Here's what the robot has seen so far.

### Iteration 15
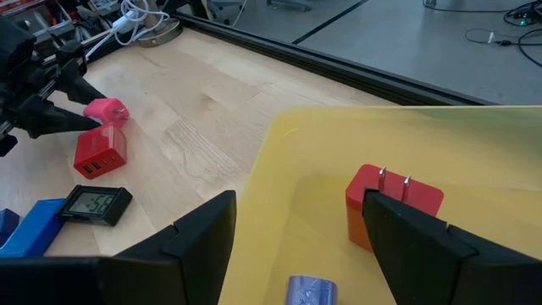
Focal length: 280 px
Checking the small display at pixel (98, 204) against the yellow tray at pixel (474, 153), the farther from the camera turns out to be the small display.
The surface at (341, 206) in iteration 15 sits 21.2cm from the camera.

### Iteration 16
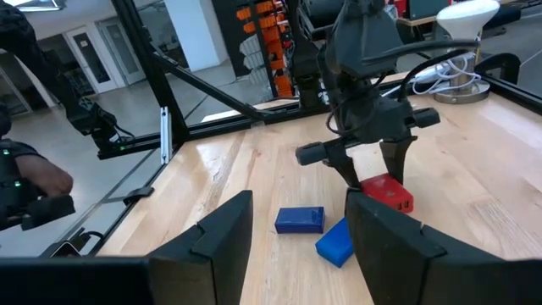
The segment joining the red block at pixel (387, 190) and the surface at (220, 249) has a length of 31.9cm.
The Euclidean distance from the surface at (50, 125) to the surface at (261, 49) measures 444.9cm.
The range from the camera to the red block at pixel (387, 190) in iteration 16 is 34.0cm.
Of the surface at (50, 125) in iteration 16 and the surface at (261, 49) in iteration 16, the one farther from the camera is the surface at (50, 125) in iteration 16.
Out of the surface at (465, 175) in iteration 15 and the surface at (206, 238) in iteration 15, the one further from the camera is the surface at (465, 175) in iteration 15.
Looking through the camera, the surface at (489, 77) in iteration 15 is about 150.4cm away.
